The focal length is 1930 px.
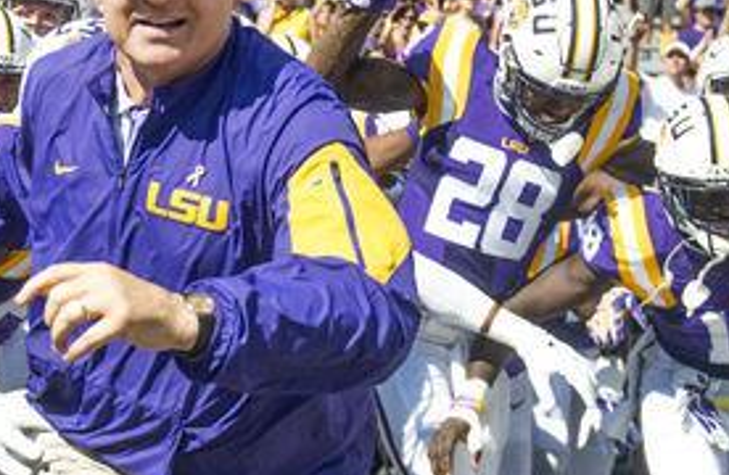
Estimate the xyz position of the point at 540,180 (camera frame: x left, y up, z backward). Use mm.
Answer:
(-550, 178, -6097)

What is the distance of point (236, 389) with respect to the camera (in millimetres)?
2955

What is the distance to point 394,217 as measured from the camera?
3.19m

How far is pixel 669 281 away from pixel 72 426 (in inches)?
101

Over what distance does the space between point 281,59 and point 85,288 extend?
0.83m

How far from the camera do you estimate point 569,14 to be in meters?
5.84

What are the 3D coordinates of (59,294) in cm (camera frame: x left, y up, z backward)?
(43, -8, -272)

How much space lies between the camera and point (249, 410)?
3.29 m

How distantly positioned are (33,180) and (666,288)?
260cm

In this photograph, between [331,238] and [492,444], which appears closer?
[331,238]

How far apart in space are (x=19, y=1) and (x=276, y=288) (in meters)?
4.31

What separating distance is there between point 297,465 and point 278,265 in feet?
1.69

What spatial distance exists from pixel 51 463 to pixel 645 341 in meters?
2.89

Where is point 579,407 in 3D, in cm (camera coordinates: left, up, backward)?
(-85, -67, -763)

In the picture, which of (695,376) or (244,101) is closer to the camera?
(244,101)

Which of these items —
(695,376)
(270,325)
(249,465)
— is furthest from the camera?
(695,376)

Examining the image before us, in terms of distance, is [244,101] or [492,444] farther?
[492,444]

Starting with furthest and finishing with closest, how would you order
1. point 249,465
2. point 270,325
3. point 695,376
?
point 695,376 > point 249,465 > point 270,325

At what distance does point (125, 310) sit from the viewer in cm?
270

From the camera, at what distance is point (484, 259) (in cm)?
613

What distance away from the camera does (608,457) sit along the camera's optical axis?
7.60 m

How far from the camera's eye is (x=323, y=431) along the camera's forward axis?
3399mm

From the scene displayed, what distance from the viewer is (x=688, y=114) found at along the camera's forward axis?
5.48 m
